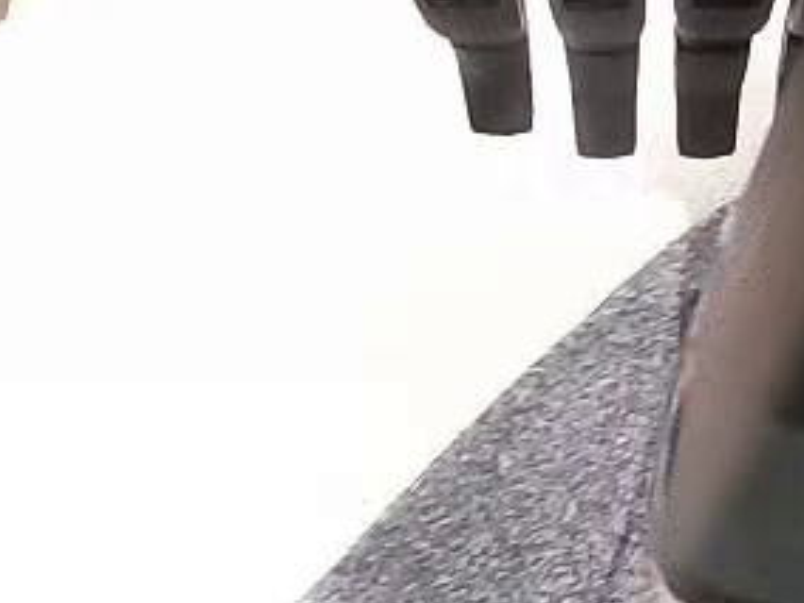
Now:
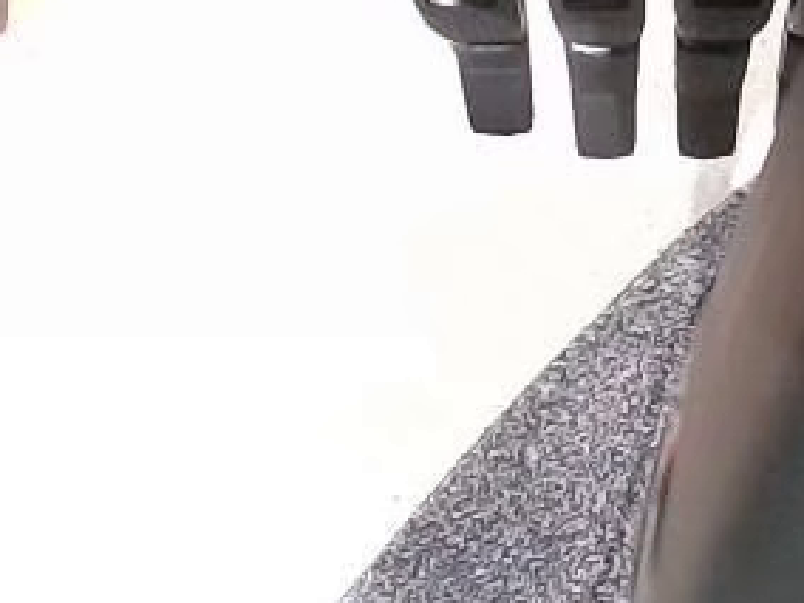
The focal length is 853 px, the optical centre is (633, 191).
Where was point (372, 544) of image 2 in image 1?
[340, 547]
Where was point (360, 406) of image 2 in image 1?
[334, 404]
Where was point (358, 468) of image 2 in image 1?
[326, 468]
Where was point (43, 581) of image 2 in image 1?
out of view
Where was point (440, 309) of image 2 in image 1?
[421, 311]
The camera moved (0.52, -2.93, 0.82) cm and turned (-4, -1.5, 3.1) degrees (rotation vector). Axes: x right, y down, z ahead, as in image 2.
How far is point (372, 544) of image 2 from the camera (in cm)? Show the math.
Match in image 1: (340, 547)
Lens distortion: small
With the camera's turn undone = (340, 547) rotated by (4, 1.5, -3.1) degrees = (389, 490)
Shift in y = 490 - 544 = -54 px
Pixels from centre = 490 - 191 = 299 px
Depth = (focal length × move down - pixels from centre × move ahead) / shift = (853 × (-2.93) - 299 × 0.82) / (-54) = (-2499.29 - 245.18) / (-54) = -2744.47 / (-54) = 50.8 cm
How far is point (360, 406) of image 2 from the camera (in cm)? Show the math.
Match in image 1: (334, 404)
Lens distortion: small
With the camera's turn undone = (334, 404) rotated by (4, 1.5, -3.1) degrees = (373, 355)
Shift in y = 355 - 406 = -51 px
Pixels from centre = 355 - 191 = 164 px
Depth = (focal length × move down - pixels from centre × move ahead) / shift = (853 × (-2.93) - 164 × 0.82) / (-51) = (-2499.29 - 134.48) / (-51) = -2633.77 / (-51) = 51.6 cm
